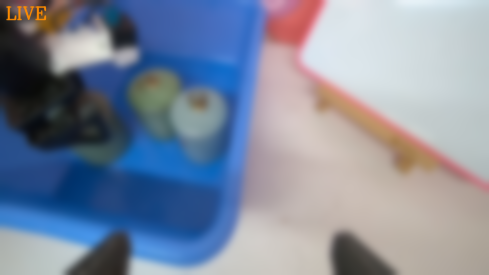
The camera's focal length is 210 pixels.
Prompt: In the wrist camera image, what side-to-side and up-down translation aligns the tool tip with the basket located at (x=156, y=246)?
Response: Left 0.066 metres, then down 0.073 metres

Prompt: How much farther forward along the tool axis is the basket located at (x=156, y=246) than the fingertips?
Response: 0.050 metres

